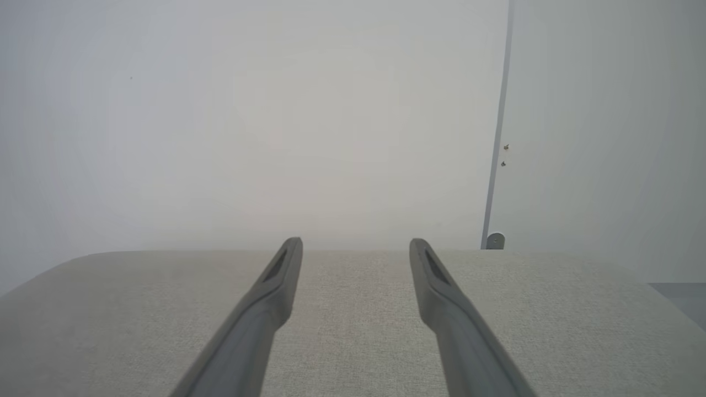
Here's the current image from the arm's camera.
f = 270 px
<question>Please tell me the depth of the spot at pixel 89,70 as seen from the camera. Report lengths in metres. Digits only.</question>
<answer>0.569</answer>
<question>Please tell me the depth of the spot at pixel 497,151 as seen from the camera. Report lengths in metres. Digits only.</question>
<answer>0.603</answer>
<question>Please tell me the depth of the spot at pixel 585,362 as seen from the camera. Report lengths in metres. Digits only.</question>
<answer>0.255</answer>
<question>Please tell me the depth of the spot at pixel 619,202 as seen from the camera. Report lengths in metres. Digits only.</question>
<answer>0.629</answer>
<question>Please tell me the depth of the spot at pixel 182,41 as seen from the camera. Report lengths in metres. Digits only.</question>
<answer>0.539</answer>
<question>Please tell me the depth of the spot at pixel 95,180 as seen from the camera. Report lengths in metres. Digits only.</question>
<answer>0.664</answer>
